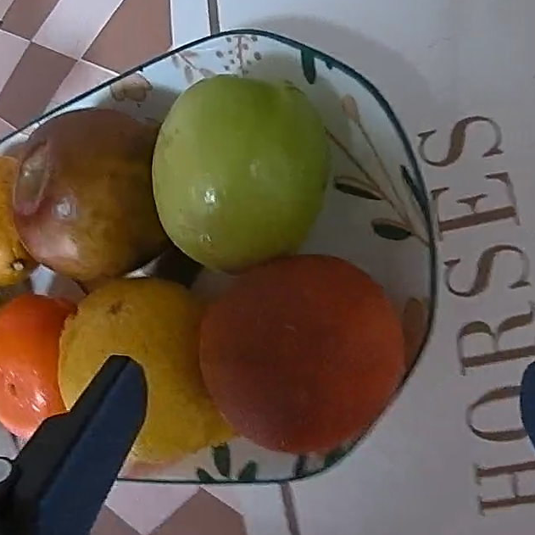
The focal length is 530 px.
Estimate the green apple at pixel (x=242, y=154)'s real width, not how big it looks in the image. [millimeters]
51 mm
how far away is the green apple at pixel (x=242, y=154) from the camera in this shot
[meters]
0.138 m
